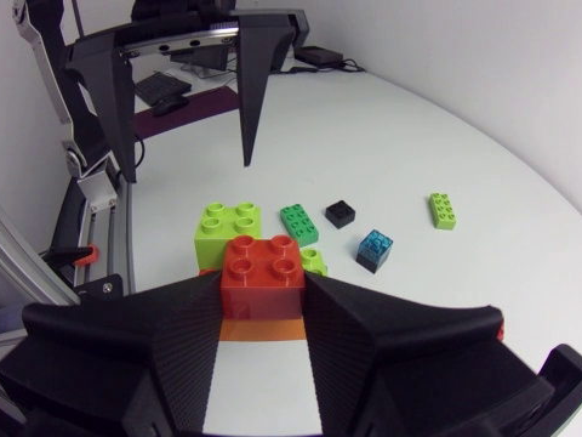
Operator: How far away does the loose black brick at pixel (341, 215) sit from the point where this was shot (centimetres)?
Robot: I'd estimate 38.4 centimetres.
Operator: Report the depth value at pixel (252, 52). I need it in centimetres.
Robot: I'd say 12.4 centimetres.
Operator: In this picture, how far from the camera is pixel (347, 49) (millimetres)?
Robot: Approximately 1011 millimetres.
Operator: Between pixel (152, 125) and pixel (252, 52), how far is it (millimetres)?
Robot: Roughly 710 millimetres.
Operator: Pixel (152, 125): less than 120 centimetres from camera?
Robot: Yes
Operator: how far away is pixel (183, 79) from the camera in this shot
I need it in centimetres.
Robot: Approximately 103.1 centimetres.
